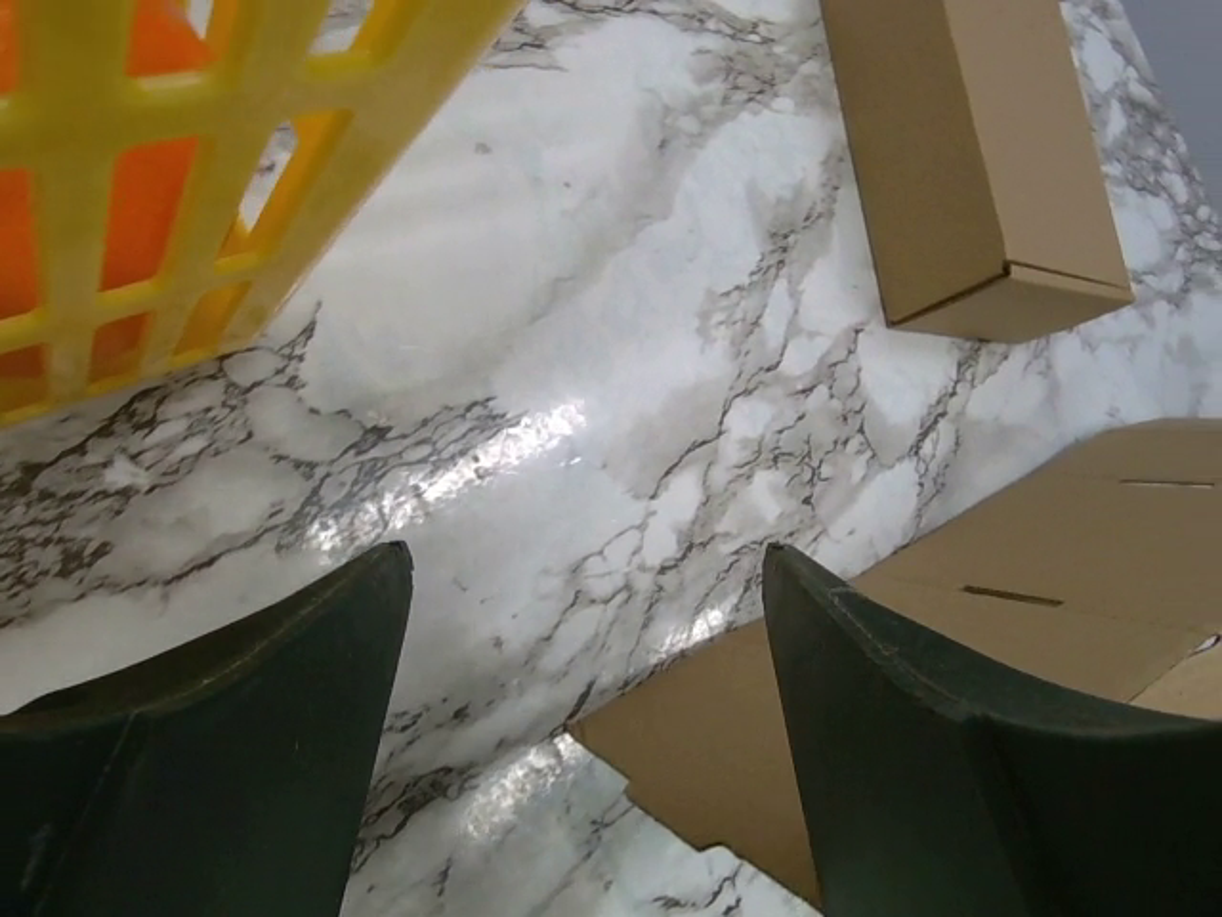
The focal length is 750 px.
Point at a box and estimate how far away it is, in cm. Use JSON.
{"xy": [995, 247], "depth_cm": 25.5}
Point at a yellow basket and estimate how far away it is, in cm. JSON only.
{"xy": [358, 104], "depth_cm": 8.0}
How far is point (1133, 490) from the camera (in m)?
0.266
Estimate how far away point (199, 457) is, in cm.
16.4
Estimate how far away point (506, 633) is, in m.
0.191
